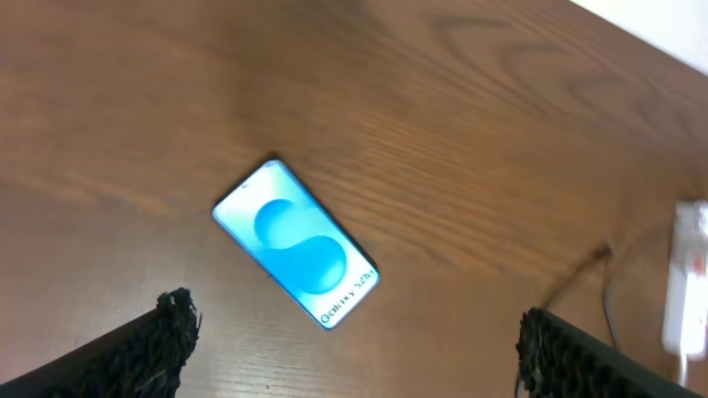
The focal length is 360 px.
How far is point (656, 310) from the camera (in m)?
0.509
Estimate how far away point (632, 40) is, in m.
0.490
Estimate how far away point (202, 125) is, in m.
0.306
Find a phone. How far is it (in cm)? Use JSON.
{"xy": [271, 215], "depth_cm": 32.2}
